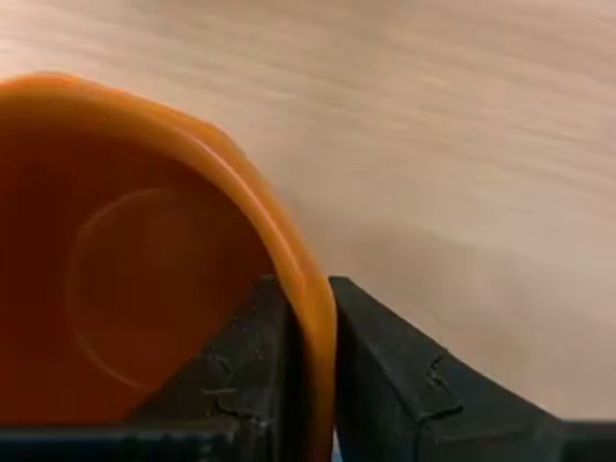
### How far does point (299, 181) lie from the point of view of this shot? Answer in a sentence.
The depth at point (299, 181) is 19.2cm.

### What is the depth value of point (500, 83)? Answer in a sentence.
From the viewpoint of this photo, point (500, 83) is 19.2cm away.

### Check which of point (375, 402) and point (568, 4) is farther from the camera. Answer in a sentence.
Of the two, point (375, 402) and point (568, 4), the farther is point (568, 4).

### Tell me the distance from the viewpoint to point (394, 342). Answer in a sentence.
From the lens, point (394, 342) is about 7.9cm away.

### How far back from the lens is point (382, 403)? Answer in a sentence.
The depth at point (382, 403) is 7.0cm.

